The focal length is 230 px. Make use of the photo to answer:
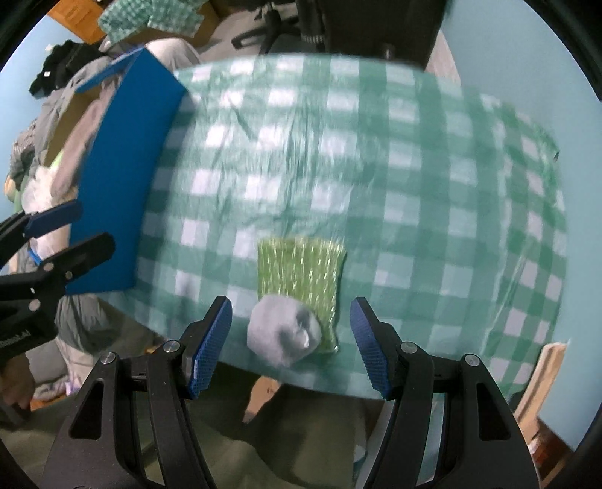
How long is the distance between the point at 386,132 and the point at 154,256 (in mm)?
306

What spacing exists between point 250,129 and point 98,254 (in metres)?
0.206

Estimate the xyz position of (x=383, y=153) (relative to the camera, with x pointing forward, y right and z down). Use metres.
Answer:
(0.209, 0.094, -0.092)

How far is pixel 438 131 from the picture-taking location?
7.71 inches

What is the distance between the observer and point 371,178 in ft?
0.690

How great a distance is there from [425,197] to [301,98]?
175 millimetres

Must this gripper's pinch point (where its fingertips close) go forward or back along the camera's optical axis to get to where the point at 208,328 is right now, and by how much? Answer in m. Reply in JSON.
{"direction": "back", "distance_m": 0.040}

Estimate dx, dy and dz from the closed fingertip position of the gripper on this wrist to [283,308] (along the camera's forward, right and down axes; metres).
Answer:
(0.044, -0.007, 0.013)

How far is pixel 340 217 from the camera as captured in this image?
214 mm

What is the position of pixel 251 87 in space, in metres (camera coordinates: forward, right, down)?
(0.244, -0.050, -0.200)

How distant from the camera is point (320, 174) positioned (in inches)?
8.68

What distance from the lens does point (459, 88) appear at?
0.188 metres

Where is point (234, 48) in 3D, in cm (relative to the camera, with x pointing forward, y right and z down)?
(109.4, -37.5, -130.2)

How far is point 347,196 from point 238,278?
0.134 m

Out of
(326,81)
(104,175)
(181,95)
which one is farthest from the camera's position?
(181,95)

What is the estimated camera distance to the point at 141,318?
0.253m

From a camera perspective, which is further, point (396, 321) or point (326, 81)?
point (326, 81)

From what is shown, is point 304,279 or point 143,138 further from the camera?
point 143,138

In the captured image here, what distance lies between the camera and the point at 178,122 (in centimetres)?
26.4

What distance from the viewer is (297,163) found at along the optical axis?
22.6cm

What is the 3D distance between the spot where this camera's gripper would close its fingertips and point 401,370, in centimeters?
7.5

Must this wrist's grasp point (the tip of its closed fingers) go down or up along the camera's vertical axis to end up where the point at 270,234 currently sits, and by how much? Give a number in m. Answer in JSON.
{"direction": "up", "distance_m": 0.045}

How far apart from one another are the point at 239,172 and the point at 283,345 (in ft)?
0.585

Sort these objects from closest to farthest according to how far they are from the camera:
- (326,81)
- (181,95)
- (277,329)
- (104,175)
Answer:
1. (277,329)
2. (104,175)
3. (326,81)
4. (181,95)

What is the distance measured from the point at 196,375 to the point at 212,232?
190 millimetres

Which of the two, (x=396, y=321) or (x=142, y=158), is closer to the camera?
(x=396, y=321)

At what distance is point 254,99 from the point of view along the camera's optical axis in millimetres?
242
